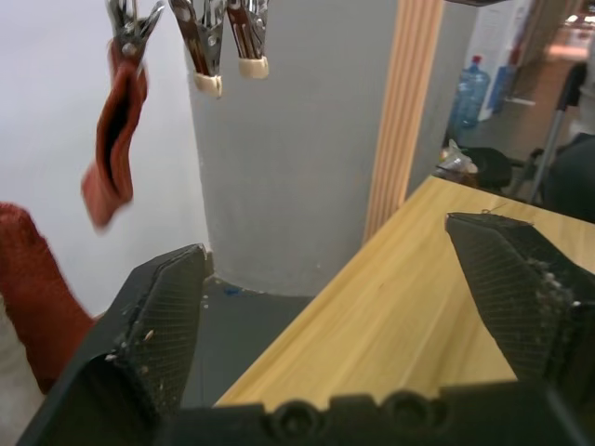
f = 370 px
estimated 3D distance, the spot at pixel (181, 368) to the spot at pixel (412, 214) ... 37.7 centimeters
camera-to-spot at pixel (420, 25) distance ... 35.7 centimeters
closest between the spot at pixel (271, 362) and the spot at pixel (576, 149) ... The spot at pixel (271, 362)
the spot at pixel (427, 18) depth from viewpoint ... 35.3 centimeters
the spot at pixel (420, 25) / the spot at pixel (140, 330) distance ... 38.8 centimeters
